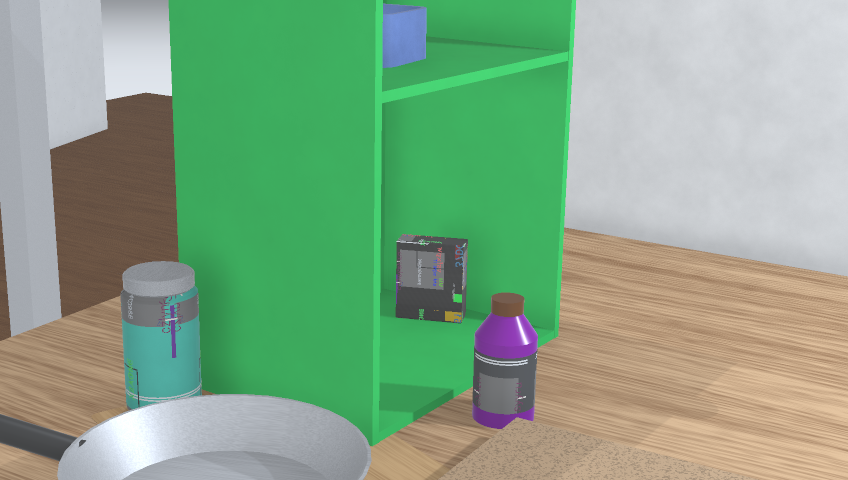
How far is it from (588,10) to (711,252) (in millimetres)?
368

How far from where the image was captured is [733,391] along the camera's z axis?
3.982ft

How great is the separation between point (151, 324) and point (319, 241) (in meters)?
0.170

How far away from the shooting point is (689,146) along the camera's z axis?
1.644 metres

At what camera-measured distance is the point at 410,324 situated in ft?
4.424

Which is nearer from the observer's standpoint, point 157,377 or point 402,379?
point 157,377

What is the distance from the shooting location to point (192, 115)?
1.116 m

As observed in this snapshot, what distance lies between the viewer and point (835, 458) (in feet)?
3.533

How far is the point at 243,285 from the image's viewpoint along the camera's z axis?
112.8 centimetres

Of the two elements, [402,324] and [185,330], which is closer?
[185,330]

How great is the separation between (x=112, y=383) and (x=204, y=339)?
0.109 meters

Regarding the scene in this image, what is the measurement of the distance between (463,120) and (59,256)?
9.922 ft

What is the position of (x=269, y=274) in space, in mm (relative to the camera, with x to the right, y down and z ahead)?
(-139, 31, 1105)

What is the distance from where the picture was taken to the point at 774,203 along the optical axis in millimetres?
1602

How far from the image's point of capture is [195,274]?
3.809ft

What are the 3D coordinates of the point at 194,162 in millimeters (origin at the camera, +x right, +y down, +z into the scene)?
(-210, -71, 1128)

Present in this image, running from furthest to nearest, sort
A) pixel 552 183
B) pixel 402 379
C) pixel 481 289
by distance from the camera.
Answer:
pixel 481 289 → pixel 552 183 → pixel 402 379
